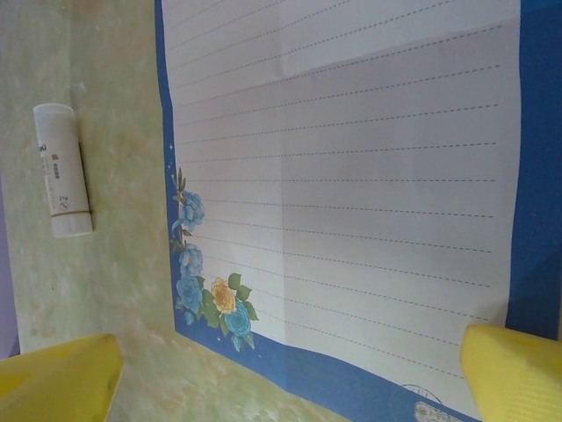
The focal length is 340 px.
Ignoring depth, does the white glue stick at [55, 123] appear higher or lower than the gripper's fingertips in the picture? In the picture, the white glue stick at [55, 123] appears higher than the gripper's fingertips.
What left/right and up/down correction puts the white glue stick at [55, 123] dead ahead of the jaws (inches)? 6.6 inches to the left and 1.1 inches up to line up with the white glue stick at [55, 123].
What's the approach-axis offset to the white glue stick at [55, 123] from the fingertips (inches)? Around 7.2 inches to go.
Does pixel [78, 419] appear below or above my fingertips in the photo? Pixel [78, 419] appears below the fingertips in the photo.
